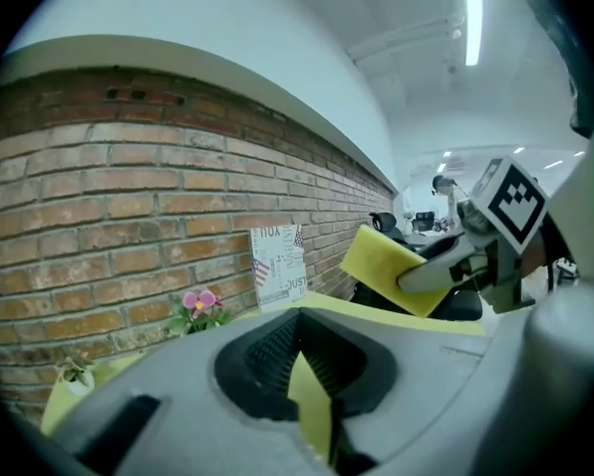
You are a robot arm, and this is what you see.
Question: Estimate the distance between the camera and the spot at [342, 143].
[a] 28.1 inches [b] 12.5 inches [c] 18.7 inches
Answer: [a] 28.1 inches

Question: What's the as-the-crow-flies distance from the spot at [361, 177] to the spot at [319, 304]?
[a] 80.1 inches [b] 13.4 inches [c] 44.1 inches [d] 24.3 inches
Answer: [c] 44.1 inches

Question: From the camera, how far is the spot at [215, 279]?
[a] 14.3 inches [b] 8.1 inches
Answer: [a] 14.3 inches

Question: is the spot at [228, 242] closer than 30 inches to the camera
[a] Yes [b] No
Answer: [a] Yes

Question: What's the depth to the spot at [208, 287]?
[a] 6.4 inches [b] 13.7 inches
Answer: [b] 13.7 inches

Question: Which is further off, the spot at [319, 304] or the spot at [195, 188]?
[a] the spot at [195, 188] [b] the spot at [319, 304]
Answer: [b] the spot at [319, 304]

Question: Find the distance between the spot at [361, 177] and the camera.
[a] 23.0 inches [b] 11.5 inches [c] 45.8 inches [d] 91.4 inches
Answer: [c] 45.8 inches

